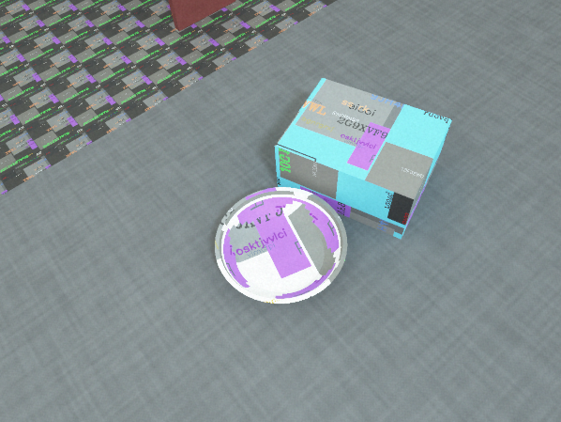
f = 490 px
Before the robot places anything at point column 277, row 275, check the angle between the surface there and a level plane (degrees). 0
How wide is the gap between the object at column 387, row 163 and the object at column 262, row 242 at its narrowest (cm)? 0.4
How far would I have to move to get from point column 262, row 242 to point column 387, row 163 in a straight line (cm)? 9.6
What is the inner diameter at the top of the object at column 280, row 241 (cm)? 7.8
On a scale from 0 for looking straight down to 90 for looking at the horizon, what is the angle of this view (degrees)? 33
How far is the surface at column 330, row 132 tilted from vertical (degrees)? 90
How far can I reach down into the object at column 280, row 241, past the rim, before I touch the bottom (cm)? 1.5
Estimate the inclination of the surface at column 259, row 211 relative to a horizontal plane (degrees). 49
